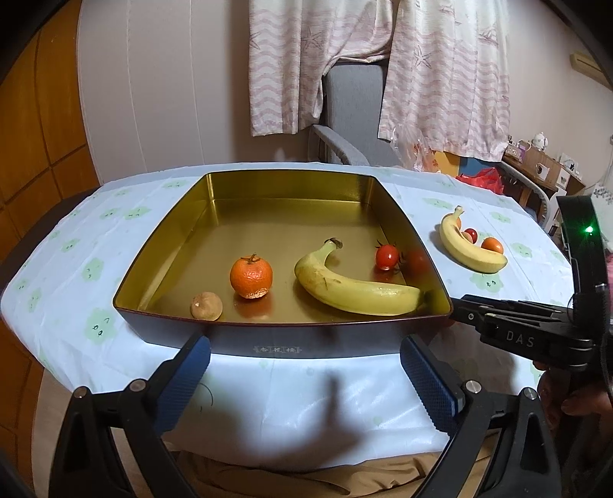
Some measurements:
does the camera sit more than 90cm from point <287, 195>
nope
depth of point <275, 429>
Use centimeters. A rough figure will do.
In camera coordinates, point <275, 429> has a depth of 14cm.
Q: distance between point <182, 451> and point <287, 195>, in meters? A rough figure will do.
The actual distance between point <182, 451> and point <287, 195> is close to 0.37m.
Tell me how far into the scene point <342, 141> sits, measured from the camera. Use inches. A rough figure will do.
Seen from the camera, point <342, 141> lies at a depth of 29in.
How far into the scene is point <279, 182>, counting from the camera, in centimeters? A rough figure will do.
The distance between the lens and point <279, 182> is 36cm.
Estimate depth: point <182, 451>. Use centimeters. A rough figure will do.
The camera is separated from point <182, 451> by 12cm.
